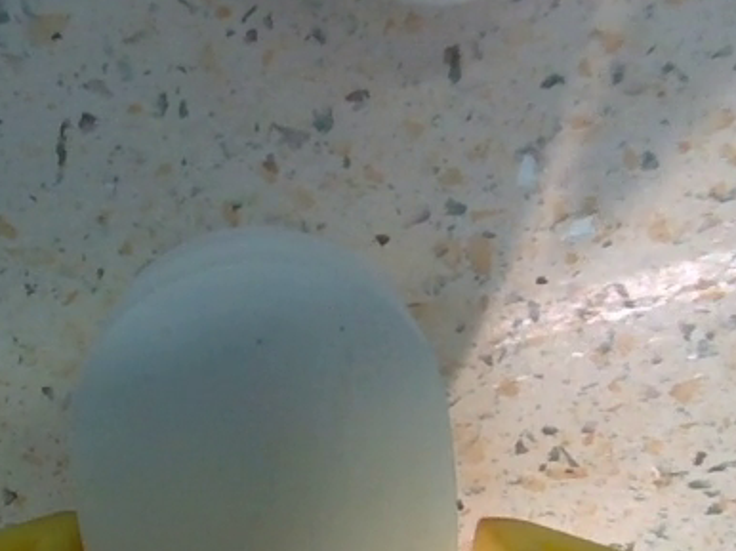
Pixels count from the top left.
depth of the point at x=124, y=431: 6.1 centimeters.
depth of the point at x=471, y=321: 10.2 centimeters.
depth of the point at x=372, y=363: 6.5 centimeters.
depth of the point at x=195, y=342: 6.1 centimeters.
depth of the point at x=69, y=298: 9.1 centimeters.
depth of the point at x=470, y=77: 9.3 centimeters.
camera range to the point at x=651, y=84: 9.7 centimeters.
